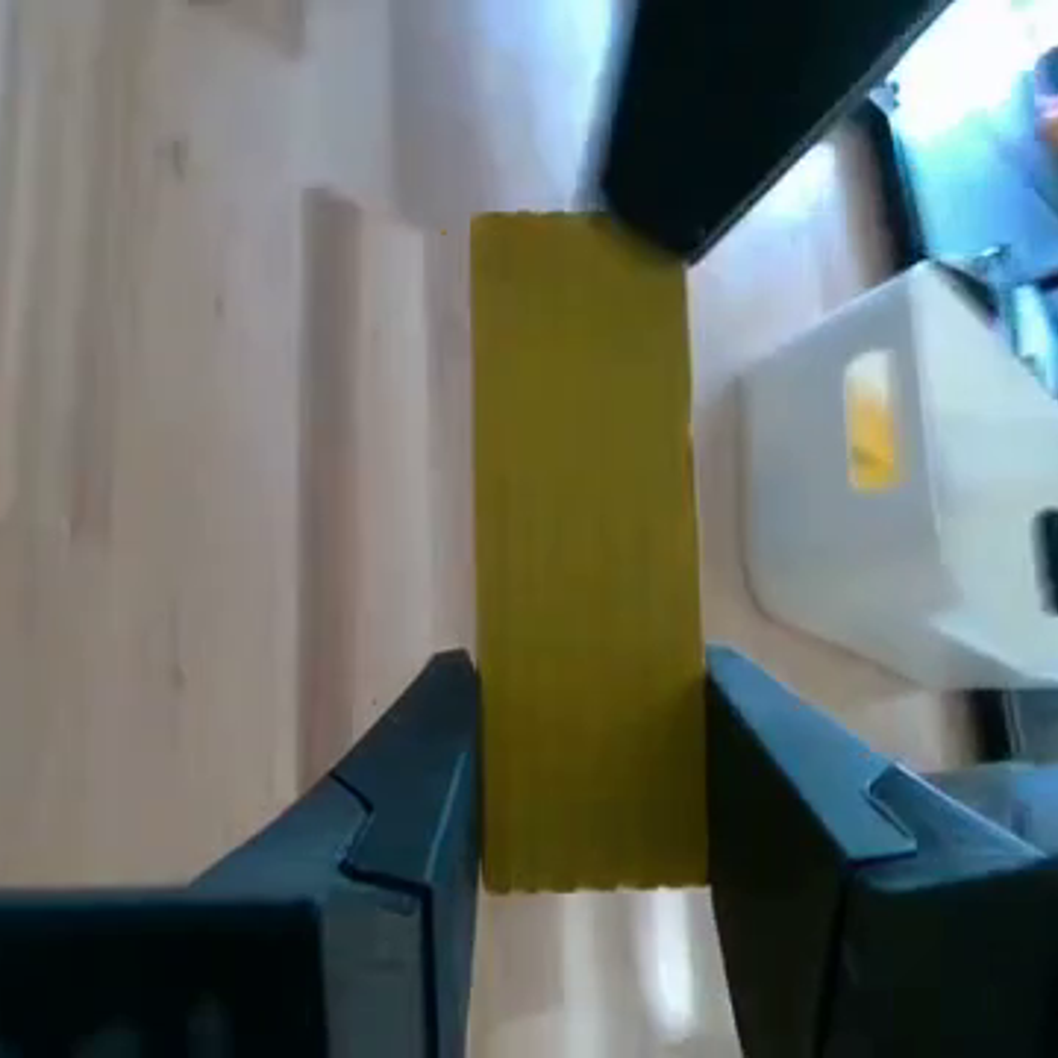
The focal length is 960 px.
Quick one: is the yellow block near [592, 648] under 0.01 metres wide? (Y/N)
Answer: N.
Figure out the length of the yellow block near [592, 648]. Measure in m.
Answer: 0.065 metres.
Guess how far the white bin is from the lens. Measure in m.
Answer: 0.337 metres.
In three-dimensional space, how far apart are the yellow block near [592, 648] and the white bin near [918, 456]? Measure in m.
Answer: 0.287 metres.
